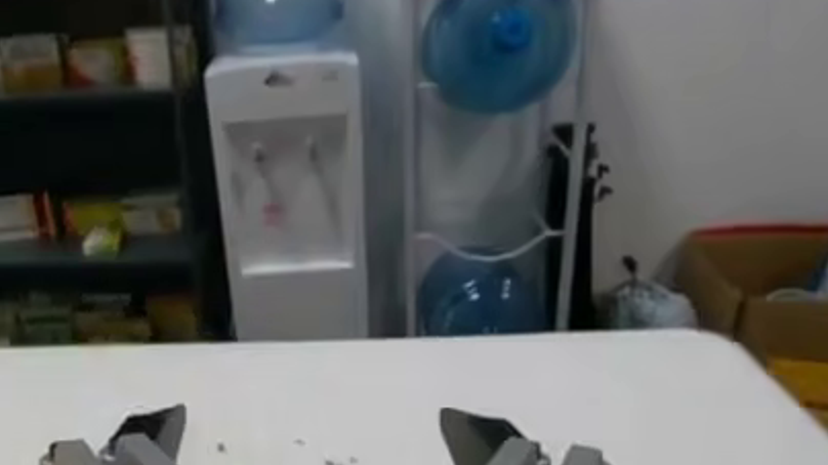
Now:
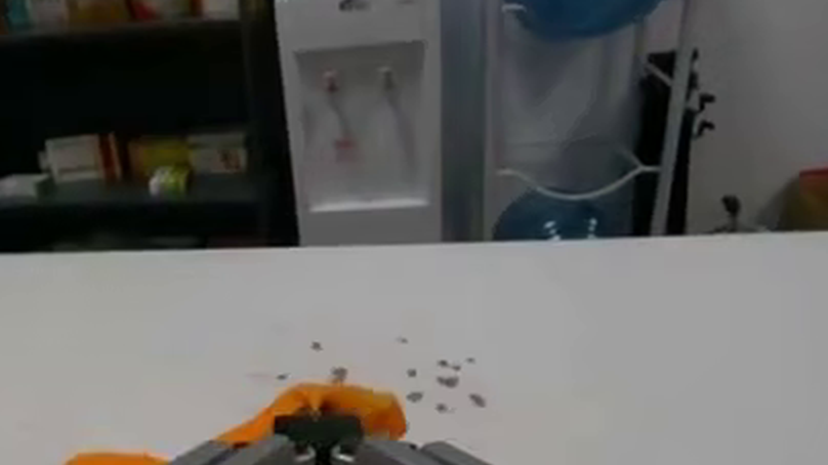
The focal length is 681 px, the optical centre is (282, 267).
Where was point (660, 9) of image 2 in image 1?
[558, 88]
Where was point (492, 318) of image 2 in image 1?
[380, 416]
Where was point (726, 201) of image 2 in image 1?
[626, 261]
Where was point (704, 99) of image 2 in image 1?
[601, 168]
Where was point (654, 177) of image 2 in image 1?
[559, 240]
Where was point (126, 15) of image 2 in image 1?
[60, 81]
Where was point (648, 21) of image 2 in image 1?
[551, 97]
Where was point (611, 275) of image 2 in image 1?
[484, 373]
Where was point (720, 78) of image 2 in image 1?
[617, 147]
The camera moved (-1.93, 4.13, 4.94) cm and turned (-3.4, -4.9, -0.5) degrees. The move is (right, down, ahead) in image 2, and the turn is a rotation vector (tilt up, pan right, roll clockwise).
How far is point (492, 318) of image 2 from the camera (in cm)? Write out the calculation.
Same point in image 1: (380, 416)
Lens distortion: small
Corrected for the turn = (380, 416) rotated by (3.4, 4.9, 0.5) degrees = (438, 377)
Parallax in y = 377 - 318 = 59 px
Pixels from centre = 377 - 267 = 110 px
Depth = (focal length * move down - pixels from centre * move ahead) / parallax = (681 * 4.13 - 110 * 4.94) / 59 = (2812.53 - 543.4) / 59 = 2269.13 / 59 = 38.5 cm
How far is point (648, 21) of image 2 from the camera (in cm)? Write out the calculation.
Same point in image 1: (551, 97)
Lens distortion: small
Corrected for the turn = (551, 97) rotated by (3.4, 4.9, 0.5) degrees = (628, 48)
Parallax in y = 48 - 21 = 27 px
Pixels from centre = 48 - 267 = -219 px
Depth = (focal length * move down - pixels from centre * move ahead) / parallax = (681 * 4.13 - (-219) * 4.94) / 27 = (2812.53 - (-1081.86)) / 27 = 3894.39 / 27 = 144.2 cm
